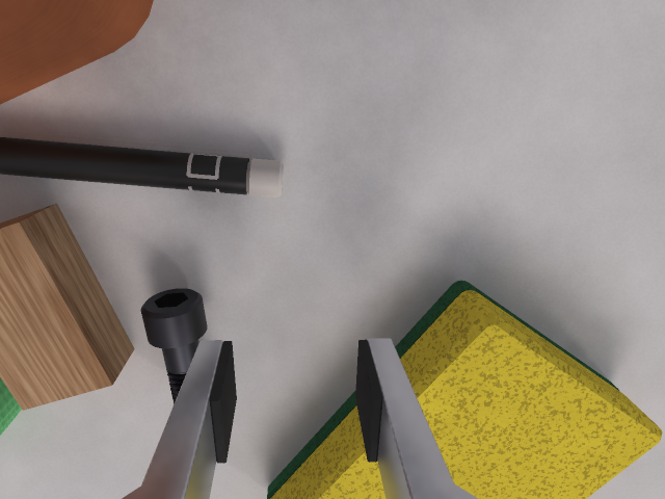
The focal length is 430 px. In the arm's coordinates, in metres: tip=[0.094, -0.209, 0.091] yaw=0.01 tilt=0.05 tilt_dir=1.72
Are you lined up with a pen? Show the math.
Pen: at (120, 165)
Spot straight below the gripper: (295, 315)
Gap right in the image ≈ -0.046 m
Gap up in the image ≈ 0.052 m
Image right, in the arm's axes = (cos(yaw), sin(yaw)) = (cos(0.01), sin(0.01)) = (1.000, 0.010)
Image up, in the arm's axes = (-sin(yaw), cos(yaw)) = (-0.010, 1.000)
Move = gap right × image right + gap up × image up = -0.046 × (1.000, 0.010) + 0.052 × (-0.010, 1.000) = (-0.047, 0.052) m
New position = tip + move = (0.094, -0.209) + (-0.047, 0.052) = (0.047, -0.157) m
Length of the move = √((-0.047)² + 0.052²) = 0.070 m
Lined up (within 0.02 m)? 0.070 ≥ 0.02, so no
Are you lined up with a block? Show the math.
Block: at (33, 307)
Spot straight below the gripper: (295, 315)
Gap right in the image ≈ -0.074 m
Gap up in the image ≈ 0.014 m
Image right, in the arm's axes = (cos(yaw), sin(yaw)) = (cos(0.01), sin(0.01)) = (1.000, 0.010)
Image up, in the arm's axes = (-sin(yaw), cos(yaw)) = (-0.010, 1.000)
Move = gap right × image right + gap up × image up = -0.074 × (1.000, 0.010) + 0.014 × (-0.010, 1.000) = (-0.074, 0.013) m
New position = tip + move = (0.094, -0.209) + (-0.074, 0.013) = (0.020, -0.196) m
Length of the move = √((-0.074)² + 0.013²) = 0.075 m
Lined up (within 0.02 m)? 0.075 ≥ 0.02, so no
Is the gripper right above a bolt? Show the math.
Bolt: at (175, 330)
Spot straight below the gripper: (295, 315)
Gap right in the image ≈ -0.035 m
Gap up in the image ≈ 0.005 m (measured in the arm's xy plane; from this camera angle, the point appears below the landing spot)
Image right, in the arm's axes = (cos(yaw), sin(yaw)) = (cos(0.01), sin(0.01)) = (1.000, 0.010)
Image up, in the arm's axes = (-sin(yaw), cos(yaw)) = (-0.010, 1.000)
Move = gap right × image right + gap up × image up = -0.035 × (1.000, 0.010) + 0.005 × (-0.010, 1.000) = (-0.035, 0.005) m
New position = tip + move = (0.094, -0.209) + (-0.035, 0.005) = (0.059, -0.204) m
Length of the move = √((-0.035)² + 0.005²) = 0.035 m
Lined up (within 0.02 m)? 0.035 ≥ 0.02, so no
